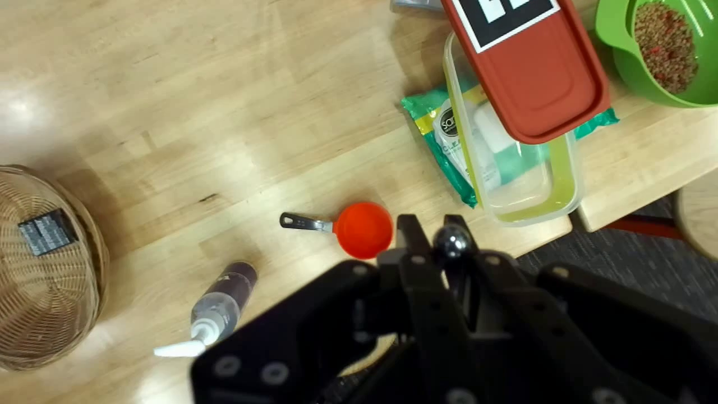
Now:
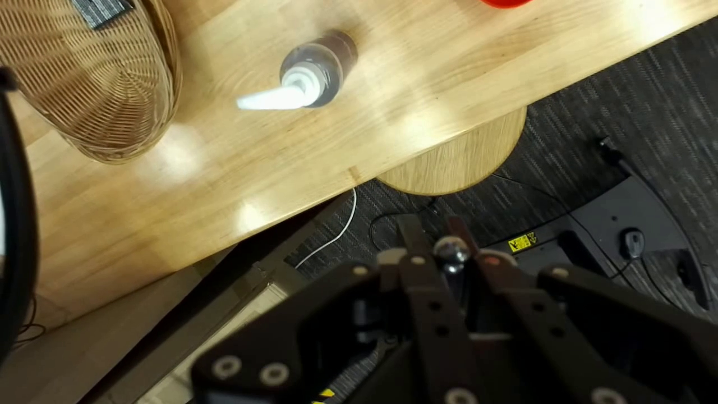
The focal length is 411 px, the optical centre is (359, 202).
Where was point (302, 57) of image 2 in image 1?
[207, 306]
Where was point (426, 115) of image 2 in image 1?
hidden
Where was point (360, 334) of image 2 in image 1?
on the gripper
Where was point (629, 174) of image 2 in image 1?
hidden
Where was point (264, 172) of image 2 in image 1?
[167, 372]
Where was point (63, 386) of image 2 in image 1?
out of view
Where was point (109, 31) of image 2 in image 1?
[49, 256]
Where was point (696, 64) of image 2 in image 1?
[546, 254]
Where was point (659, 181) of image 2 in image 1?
hidden
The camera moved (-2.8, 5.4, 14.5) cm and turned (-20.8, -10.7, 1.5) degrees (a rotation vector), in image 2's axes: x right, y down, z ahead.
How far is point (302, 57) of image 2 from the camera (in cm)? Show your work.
Same point in image 1: (207, 306)
Lens distortion: small
With the camera's turn undone = (207, 306) rotated by (20.8, 10.7, -1.5) degrees = (293, 155)
Shift in y = 155 - 57 = 98 px
Pixels from centre = 155 - 202 = -47 px
Depth = (focal length * move down - pixels from centre * move ahead) / shift = (411 * 5.4 - (-47) * 14.5) / 98 = (2219.4 - (-681.5)) / 98 = 2900.9 / 98 = 29.6 cm
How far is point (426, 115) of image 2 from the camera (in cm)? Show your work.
Same point in image 1: hidden, so can't triangulate
Estimated depth ~ 46.2 cm
